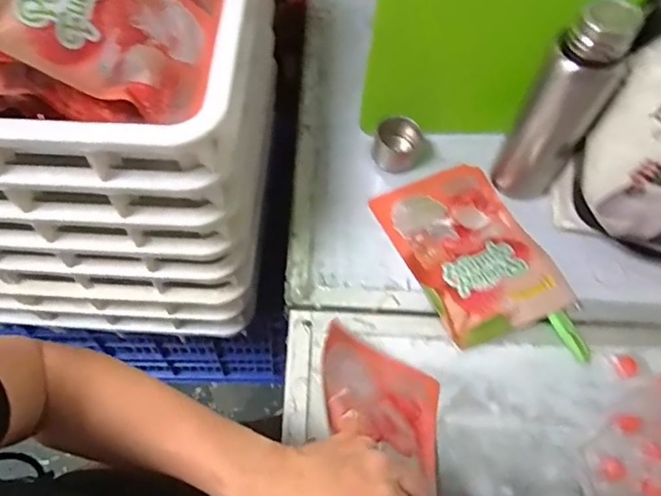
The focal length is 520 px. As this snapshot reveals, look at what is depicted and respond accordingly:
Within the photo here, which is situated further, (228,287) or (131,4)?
(228,287)

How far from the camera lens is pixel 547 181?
27.70 inches

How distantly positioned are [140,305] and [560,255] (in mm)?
555

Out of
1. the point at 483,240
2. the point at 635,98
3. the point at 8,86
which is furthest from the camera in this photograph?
the point at 483,240

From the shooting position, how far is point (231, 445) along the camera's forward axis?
369 millimetres

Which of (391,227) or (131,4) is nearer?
(131,4)

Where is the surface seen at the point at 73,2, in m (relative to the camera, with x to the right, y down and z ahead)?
(-0.208, -0.199, 0.405)

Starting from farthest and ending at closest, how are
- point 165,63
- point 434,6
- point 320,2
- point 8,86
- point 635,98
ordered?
point 320,2, point 434,6, point 635,98, point 165,63, point 8,86

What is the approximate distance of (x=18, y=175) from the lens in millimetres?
455

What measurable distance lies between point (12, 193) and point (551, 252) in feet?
2.067

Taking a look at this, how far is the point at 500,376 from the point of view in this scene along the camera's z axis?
23.14 inches

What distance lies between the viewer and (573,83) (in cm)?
55.3

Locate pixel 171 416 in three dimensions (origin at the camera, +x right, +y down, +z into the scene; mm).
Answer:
(-116, 123, 370)

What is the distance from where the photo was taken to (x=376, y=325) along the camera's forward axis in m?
0.612

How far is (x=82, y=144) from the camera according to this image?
410 millimetres

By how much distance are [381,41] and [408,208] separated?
0.284 meters

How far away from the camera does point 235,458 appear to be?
36.4cm

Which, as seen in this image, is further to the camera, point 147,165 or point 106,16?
point 147,165

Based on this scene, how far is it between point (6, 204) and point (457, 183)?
1.788 ft

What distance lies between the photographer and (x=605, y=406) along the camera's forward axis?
578mm

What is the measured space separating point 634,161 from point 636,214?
0.068 m

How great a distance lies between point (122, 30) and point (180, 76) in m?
0.062

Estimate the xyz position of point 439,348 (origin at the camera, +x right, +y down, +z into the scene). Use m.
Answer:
(0.122, 0.114, 0.603)
